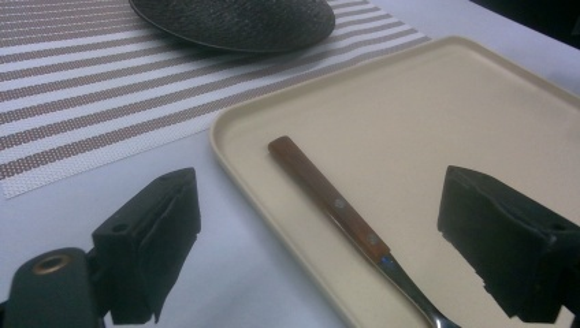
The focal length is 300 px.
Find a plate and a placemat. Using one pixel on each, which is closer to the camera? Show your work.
Plate: at (234, 21), depth ≈ 31.3 cm
Placemat: at (84, 103), depth ≈ 20.9 cm
Comparison: 20.9 < 31.3
Answer: placemat
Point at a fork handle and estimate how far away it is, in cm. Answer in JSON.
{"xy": [328, 201], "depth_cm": 17.9}
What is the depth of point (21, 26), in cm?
25.2
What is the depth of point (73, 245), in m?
0.147
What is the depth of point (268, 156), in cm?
20.5
